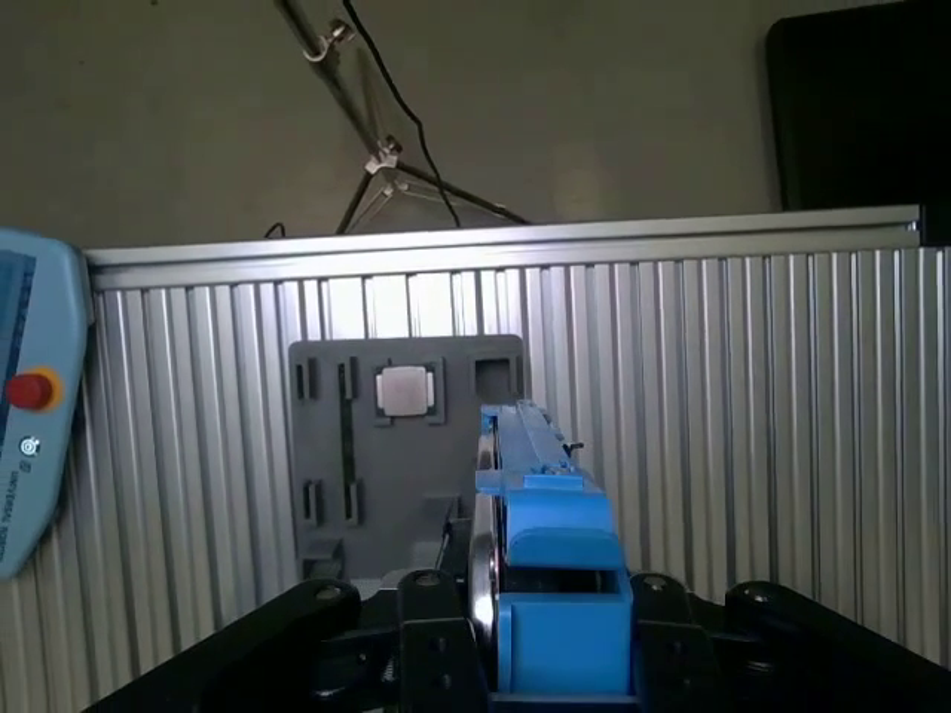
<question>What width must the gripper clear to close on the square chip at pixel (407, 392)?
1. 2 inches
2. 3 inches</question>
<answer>1.</answer>
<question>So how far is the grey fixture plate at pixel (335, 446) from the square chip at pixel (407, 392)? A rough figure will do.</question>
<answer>3 inches</answer>
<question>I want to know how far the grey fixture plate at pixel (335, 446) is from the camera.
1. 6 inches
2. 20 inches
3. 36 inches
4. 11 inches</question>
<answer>2.</answer>
